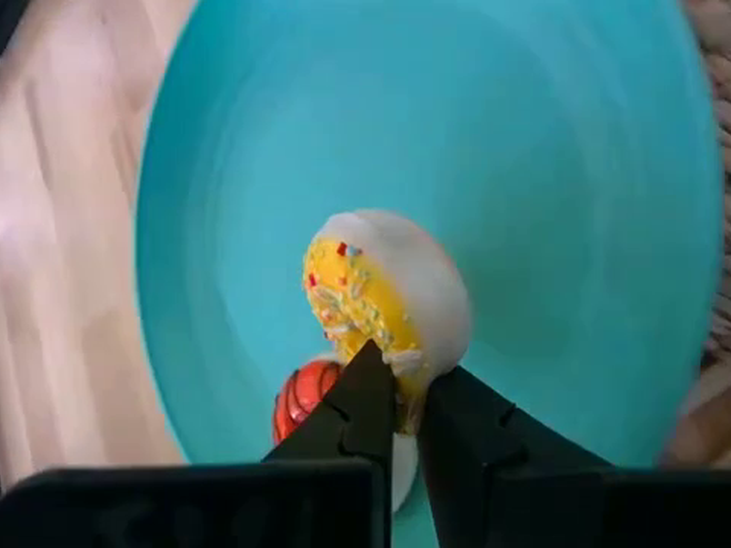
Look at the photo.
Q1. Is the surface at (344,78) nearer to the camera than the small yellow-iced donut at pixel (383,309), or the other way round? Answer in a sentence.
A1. Out of the small yellow-iced donut at pixel (383,309) and the surface at (344,78), closest to the camera is the small yellow-iced donut at pixel (383,309).

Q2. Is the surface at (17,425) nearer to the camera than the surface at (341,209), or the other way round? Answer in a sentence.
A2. Out of the surface at (341,209) and the surface at (17,425), closest to the camera is the surface at (341,209).

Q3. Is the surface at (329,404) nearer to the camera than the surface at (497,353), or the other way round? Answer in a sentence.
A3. Out of the surface at (497,353) and the surface at (329,404), closest to the camera is the surface at (329,404).

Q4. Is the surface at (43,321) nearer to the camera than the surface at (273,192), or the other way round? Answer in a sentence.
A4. Out of the surface at (273,192) and the surface at (43,321), closest to the camera is the surface at (273,192).

